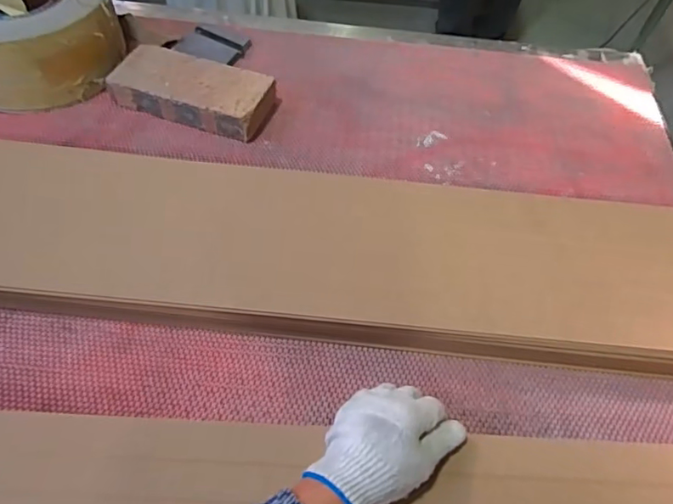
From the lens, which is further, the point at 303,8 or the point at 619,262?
the point at 303,8

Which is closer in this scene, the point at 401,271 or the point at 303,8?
the point at 401,271

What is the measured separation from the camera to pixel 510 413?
0.55 m

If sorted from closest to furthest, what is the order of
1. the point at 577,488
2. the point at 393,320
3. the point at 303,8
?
the point at 577,488 → the point at 393,320 → the point at 303,8

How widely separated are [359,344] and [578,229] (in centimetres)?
29.1

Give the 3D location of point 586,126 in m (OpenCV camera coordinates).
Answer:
(0.390, -0.197, 0.798)

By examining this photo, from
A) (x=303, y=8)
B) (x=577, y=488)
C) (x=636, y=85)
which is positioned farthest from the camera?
(x=303, y=8)

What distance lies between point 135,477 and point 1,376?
0.731 ft

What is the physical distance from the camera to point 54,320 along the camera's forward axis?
0.58 metres

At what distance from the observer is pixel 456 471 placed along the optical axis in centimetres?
47.6

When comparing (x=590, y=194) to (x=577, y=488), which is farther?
(x=590, y=194)

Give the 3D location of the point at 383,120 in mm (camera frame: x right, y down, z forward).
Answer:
(73, -201, 790)

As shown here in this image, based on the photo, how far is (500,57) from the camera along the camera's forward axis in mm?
898

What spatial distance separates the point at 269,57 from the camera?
867 millimetres

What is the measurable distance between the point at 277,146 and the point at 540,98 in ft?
1.42

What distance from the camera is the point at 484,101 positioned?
2.702 ft

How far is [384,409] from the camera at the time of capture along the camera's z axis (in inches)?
17.58

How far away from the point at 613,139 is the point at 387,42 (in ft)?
1.34

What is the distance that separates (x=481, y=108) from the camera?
815 millimetres

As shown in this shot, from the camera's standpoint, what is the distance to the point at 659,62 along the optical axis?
217.3 cm

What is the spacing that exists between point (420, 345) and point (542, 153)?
0.39m

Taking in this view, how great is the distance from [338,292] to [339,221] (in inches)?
3.49

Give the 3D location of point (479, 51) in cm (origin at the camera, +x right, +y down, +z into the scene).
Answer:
(25.6, -35.8, 91.7)
